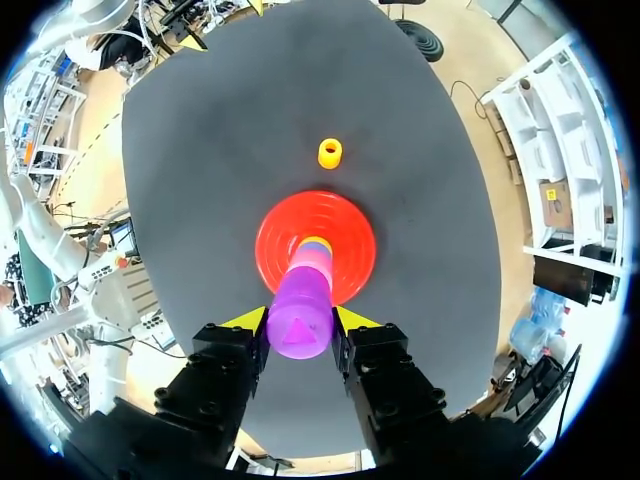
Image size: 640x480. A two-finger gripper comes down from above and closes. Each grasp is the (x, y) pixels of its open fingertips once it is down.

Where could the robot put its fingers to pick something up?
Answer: [[312, 155], [347, 157]]

